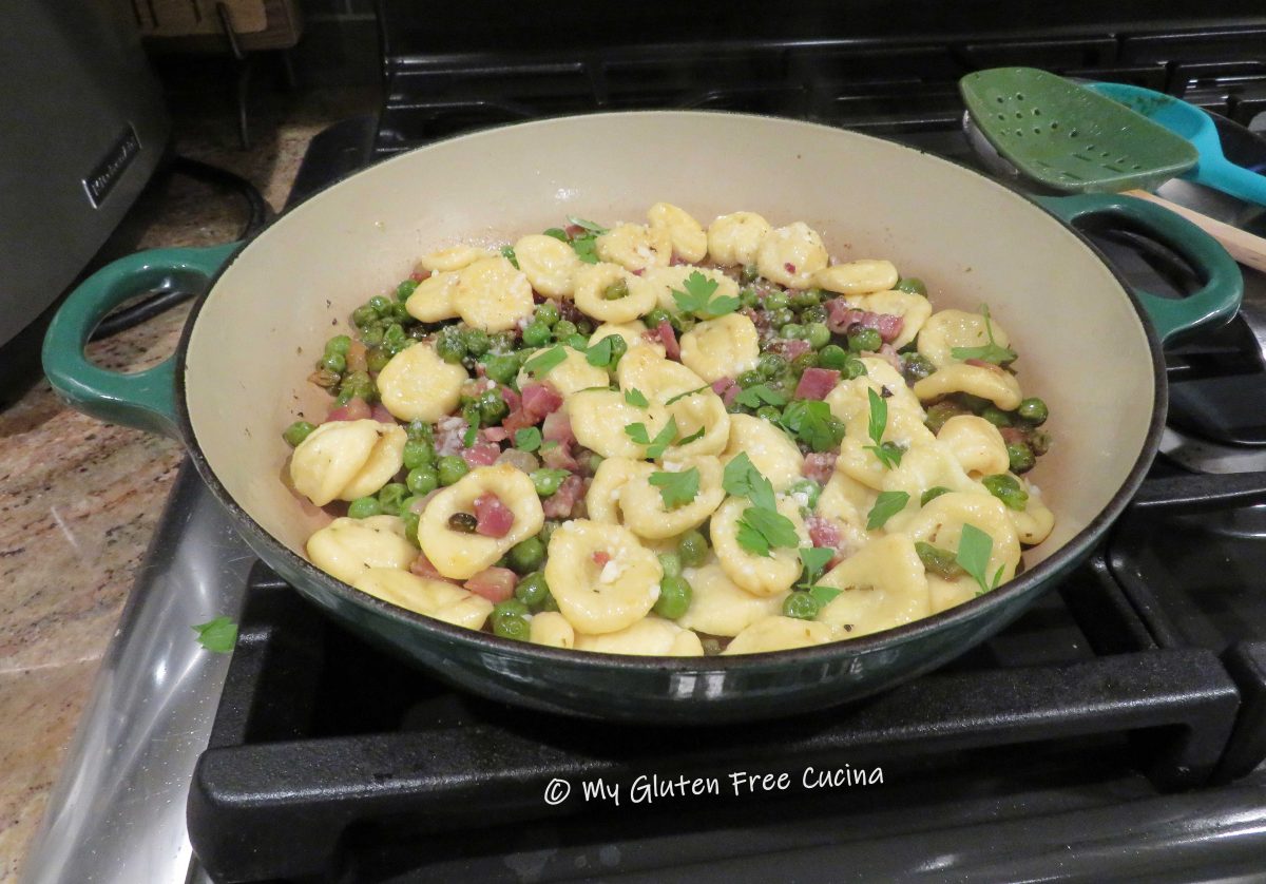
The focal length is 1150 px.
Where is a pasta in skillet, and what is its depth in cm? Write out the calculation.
Pixel: (669, 443)
Edge pixels: (289, 430), (1042, 449)
Size in pixels = √((1042 − 289)² + (449 − 430)²) = 753 px
Actual size ≈ 24.0 cm
Depth = focal length × actual size ÷ size in pixels = 1150 × 24.0 ÷ 753 = 36.7 cm
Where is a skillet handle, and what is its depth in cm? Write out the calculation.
Pixel: (1176, 239)
Edge pixels: (1034, 196), (1232, 315)
Size in pixels = √((1232 − 1034)² + (315 − 196)²) = 231 px
Actual size ≈ 7.0 cm
Depth = focal length × actual size ÷ size in pixels = 1150 × 7.0 ÷ 231 = 34.8 cm
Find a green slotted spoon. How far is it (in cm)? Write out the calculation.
Pixel: (1072, 133)
Edge pixels: (958, 90), (1184, 171)
Size in pixels = √((1184 − 958)² + (171 − 90)²) = 240 px
Actual size ≈ 9.8 cm
Depth = focal length × actual size ÷ size in pixels = 1150 × 9.8 ÷ 240 = 47.0 cm
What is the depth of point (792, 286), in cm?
43.9
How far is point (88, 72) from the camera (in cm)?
46.5
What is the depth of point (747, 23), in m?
0.531
